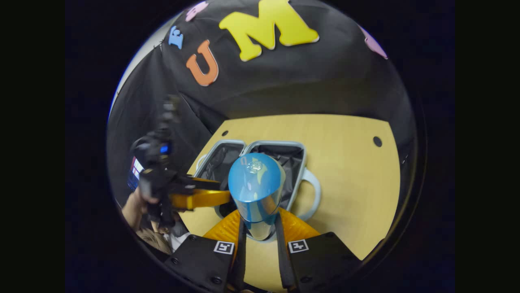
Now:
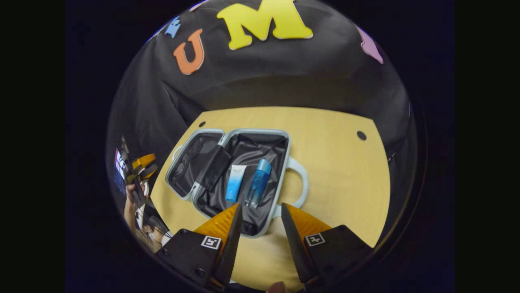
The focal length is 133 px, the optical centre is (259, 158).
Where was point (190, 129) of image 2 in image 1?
[213, 138]
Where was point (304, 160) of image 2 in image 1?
[320, 169]
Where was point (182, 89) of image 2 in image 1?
[201, 99]
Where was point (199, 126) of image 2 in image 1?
[222, 135]
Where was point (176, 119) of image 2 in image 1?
[199, 127]
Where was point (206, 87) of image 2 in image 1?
[224, 97]
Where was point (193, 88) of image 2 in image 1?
[212, 98]
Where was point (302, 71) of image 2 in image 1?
[315, 77]
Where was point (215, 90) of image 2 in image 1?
[234, 99]
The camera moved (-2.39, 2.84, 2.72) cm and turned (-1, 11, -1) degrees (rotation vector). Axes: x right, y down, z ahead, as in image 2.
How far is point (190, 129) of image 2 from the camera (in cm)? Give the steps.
Same point in image 1: (213, 138)
Lens distortion: too large to triangulate
Estimated depth ≈ 69.5 cm
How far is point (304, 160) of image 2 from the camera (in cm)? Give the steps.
Same point in image 1: (320, 169)
Lens distortion: too large to triangulate
Estimated depth ≈ 41.7 cm
